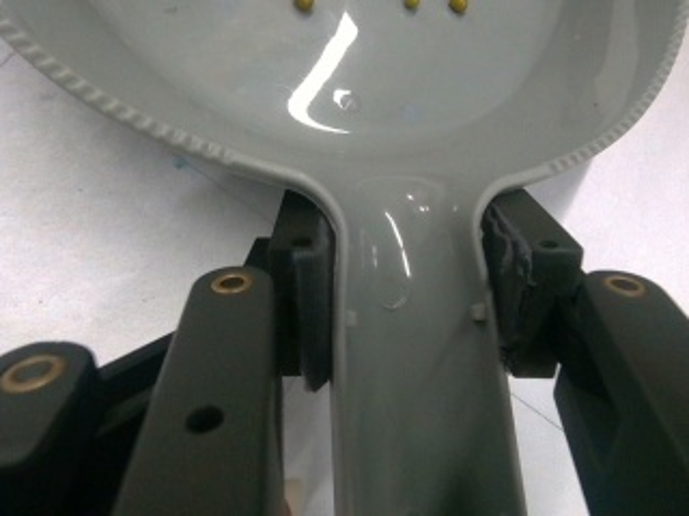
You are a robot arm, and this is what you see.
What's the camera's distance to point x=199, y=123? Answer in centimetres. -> 8.8 cm
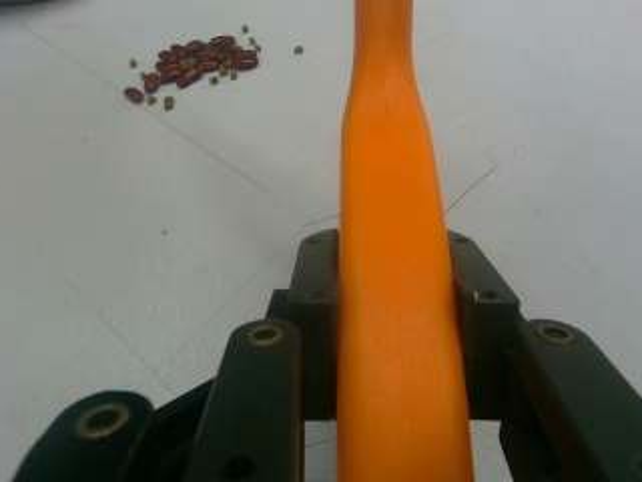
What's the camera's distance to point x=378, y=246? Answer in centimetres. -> 8.8 cm
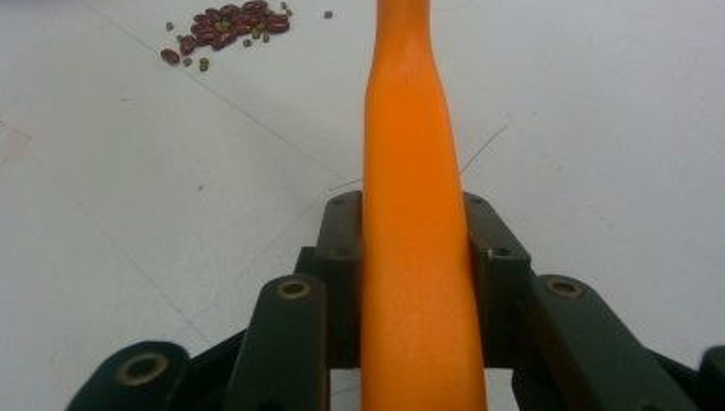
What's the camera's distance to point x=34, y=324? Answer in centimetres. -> 17.1 cm
